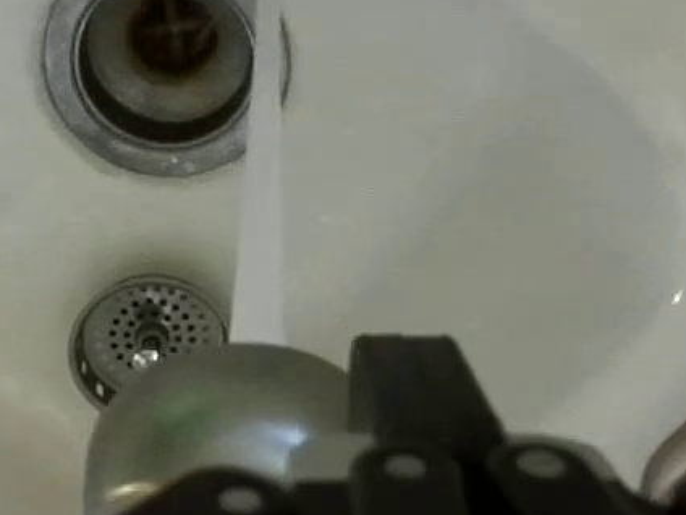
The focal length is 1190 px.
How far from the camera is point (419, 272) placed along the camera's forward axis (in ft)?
1.93

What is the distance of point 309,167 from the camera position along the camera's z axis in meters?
0.58

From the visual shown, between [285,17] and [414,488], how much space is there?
0.44 m

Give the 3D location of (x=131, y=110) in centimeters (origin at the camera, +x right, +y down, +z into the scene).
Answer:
(-10.2, -7.1, 56.4)

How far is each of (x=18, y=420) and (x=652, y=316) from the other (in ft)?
1.15

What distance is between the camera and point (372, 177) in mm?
581

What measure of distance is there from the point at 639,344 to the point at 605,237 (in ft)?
0.14

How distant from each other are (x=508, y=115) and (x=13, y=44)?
23.0 centimetres

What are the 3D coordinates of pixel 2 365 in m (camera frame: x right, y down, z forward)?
(-0.179, 0.057, 0.608)

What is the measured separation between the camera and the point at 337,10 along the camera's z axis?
540mm

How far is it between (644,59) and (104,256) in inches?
12.18

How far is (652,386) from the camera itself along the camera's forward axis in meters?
0.41

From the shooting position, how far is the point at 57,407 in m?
0.61

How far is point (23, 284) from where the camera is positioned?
0.59 meters

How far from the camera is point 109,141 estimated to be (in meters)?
0.57

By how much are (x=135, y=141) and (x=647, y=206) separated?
26.3 centimetres

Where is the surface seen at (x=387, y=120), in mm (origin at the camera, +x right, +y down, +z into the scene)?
(20, -65, 568)

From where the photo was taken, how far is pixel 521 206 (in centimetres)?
52.4
